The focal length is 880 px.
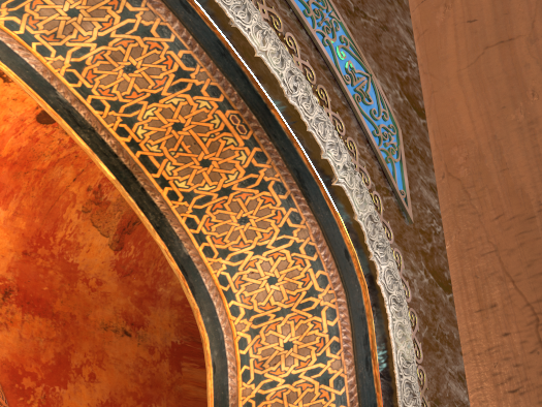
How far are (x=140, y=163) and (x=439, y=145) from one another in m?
4.20

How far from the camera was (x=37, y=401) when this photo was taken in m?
6.96

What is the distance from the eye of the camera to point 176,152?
4959 mm

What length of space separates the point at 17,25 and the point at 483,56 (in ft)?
12.9

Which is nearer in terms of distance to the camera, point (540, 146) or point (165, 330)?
point (540, 146)

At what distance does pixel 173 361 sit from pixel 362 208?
393 centimetres

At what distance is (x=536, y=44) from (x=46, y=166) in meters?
6.52

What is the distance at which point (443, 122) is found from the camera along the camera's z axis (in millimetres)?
979

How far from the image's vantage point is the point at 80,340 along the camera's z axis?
7472mm

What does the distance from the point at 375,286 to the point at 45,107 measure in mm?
2011

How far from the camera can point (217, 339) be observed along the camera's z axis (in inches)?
210

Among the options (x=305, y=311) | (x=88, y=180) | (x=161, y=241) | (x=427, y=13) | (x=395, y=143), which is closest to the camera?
(x=427, y=13)

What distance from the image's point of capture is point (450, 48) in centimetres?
101

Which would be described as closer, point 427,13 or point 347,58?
point 427,13

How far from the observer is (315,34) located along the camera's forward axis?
5.21 meters

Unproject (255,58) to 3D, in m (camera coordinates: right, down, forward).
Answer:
(-0.08, -0.74, 4.60)

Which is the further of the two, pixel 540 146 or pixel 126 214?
pixel 126 214

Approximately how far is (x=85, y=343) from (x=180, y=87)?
3.46m

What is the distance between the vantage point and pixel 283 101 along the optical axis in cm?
469

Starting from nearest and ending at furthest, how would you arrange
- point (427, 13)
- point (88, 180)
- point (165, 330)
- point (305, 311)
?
point (427, 13)
point (305, 311)
point (88, 180)
point (165, 330)

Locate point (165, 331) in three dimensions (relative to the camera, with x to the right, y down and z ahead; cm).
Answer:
(-90, 116, 829)

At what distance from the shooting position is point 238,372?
5.18 m

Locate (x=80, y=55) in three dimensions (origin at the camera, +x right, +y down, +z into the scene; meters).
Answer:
(-0.94, -0.74, 4.67)
